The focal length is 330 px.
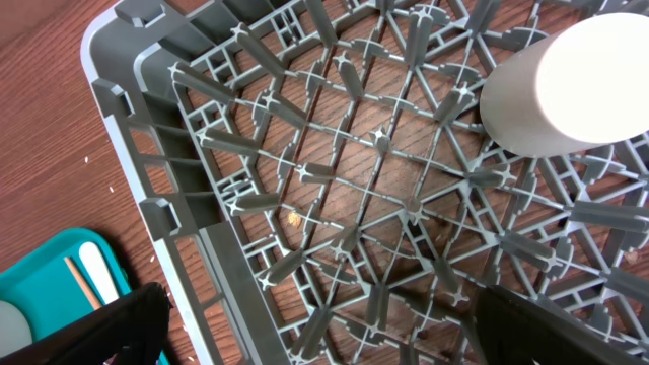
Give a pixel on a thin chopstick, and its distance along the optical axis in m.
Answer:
[82, 284], 0.343 m

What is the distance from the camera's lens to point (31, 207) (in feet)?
1.216

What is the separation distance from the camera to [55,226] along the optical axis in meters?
0.363

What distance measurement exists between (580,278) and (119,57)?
0.390 m

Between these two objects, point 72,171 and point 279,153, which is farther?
point 72,171

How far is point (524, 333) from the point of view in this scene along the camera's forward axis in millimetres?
73

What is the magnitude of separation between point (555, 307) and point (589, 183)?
9.5cm

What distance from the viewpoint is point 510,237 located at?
242 mm

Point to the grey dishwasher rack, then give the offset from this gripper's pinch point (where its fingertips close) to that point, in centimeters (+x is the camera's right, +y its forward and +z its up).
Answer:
(385,193), offset (5.5, 18.5, 2.5)

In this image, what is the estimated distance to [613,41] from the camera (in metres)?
0.146

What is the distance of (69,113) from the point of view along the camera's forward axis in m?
0.361

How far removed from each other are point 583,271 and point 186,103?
363 millimetres

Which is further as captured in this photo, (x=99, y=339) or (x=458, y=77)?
(x=458, y=77)

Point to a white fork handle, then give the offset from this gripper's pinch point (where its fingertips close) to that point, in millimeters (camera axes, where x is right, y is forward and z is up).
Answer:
[103,273], offset (-224, 240, -60)

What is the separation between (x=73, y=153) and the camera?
1.177 feet

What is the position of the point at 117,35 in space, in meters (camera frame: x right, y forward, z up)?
(-0.152, 0.243, 0.108)

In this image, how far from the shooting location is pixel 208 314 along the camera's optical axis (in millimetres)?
321

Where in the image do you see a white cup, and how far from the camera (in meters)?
(573, 83), 0.155 meters

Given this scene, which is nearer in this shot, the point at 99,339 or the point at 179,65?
the point at 99,339

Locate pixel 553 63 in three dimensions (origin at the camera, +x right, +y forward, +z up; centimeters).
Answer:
(11.1, 15.7, 5.7)

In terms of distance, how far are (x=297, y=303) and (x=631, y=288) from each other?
249 millimetres
